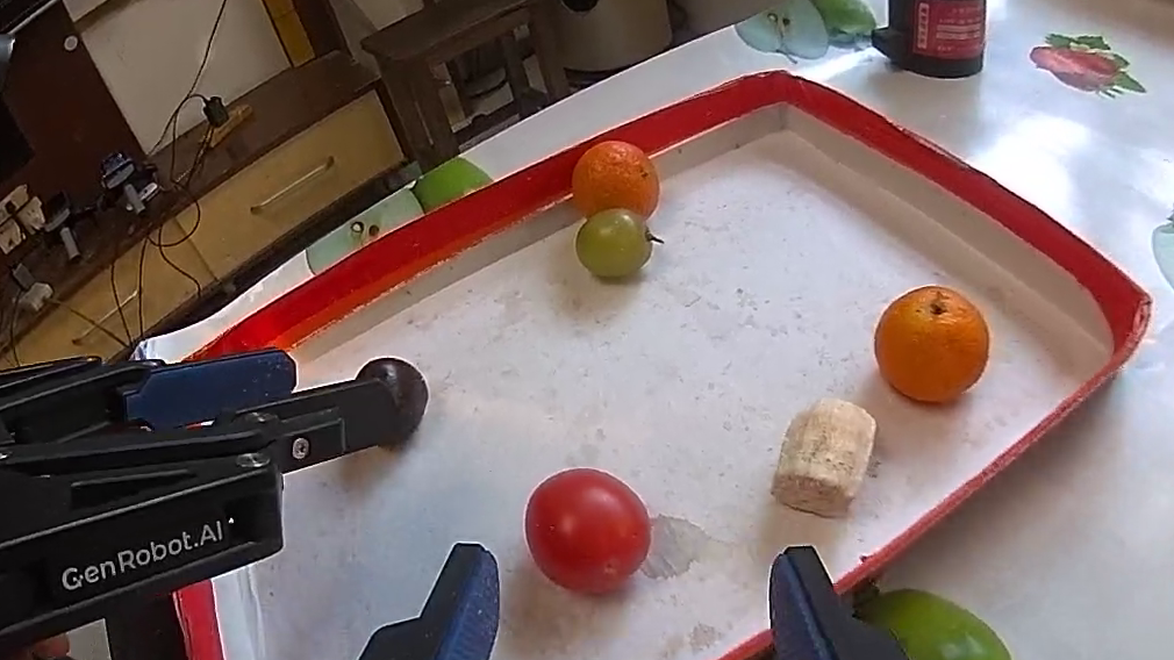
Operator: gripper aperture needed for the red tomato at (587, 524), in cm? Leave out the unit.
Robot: 3.2
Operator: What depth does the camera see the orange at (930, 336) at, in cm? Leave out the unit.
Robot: 19.3
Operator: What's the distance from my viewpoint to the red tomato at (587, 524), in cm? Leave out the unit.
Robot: 17.2
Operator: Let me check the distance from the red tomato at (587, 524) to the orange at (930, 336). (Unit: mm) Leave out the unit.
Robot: 110
